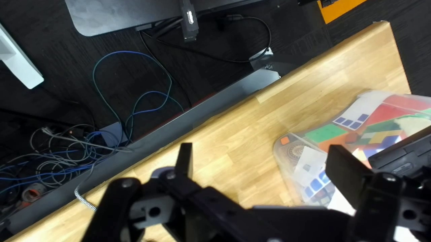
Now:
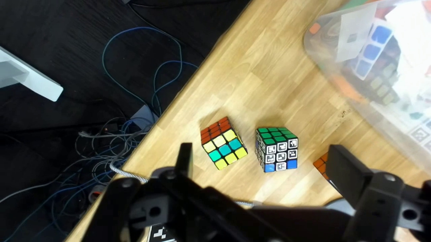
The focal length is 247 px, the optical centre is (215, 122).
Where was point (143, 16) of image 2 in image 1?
[148, 46]
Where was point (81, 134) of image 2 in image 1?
[44, 130]
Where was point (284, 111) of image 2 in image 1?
[242, 191]
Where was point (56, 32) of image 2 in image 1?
[60, 28]
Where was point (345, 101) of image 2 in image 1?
[291, 199]
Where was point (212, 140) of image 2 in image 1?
hidden
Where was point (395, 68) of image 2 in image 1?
[329, 201]
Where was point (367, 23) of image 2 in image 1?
[319, 164]
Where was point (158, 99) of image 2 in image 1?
[132, 121]
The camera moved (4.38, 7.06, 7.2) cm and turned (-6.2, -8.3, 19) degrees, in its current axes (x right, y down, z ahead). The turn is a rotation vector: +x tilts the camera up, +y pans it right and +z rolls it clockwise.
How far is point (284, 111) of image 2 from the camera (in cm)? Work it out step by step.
Match in image 1: (242, 191)
Lens distortion: small
Corrected for the turn = (242, 191) rotated by (6.2, 8.3, -19) degrees = (295, 147)
Parallax in y = 147 - 111 = 36 px
Pixels from centre = 147 - 122 = 25 px
Depth = (focal length * move down - pixels from centre * move ahead) / parallax = (247 * 7.06 - 25 * 7.2) / 36 = (1743.82 - 180) / 36 = 1563.82 / 36 = 43.4 cm
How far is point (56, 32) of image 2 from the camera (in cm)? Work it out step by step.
Match in image 1: (60, 28)
Lens distortion: small
Corrected for the turn = (60, 28) rotated by (6.2, 8.3, -19) degrees = (77, 54)
Parallax in y = 54 - 32 = 22 px
Pixels from centre = 54 - 122 = -68 px
Depth = (focal length * move down - pixels from centre * move ahead) / parallax = (247 * 7.06 - (-68) * 7.2) / 22 = (1743.82 - (-489.6)) / 22 = 2233.42 / 22 = 101.5 cm
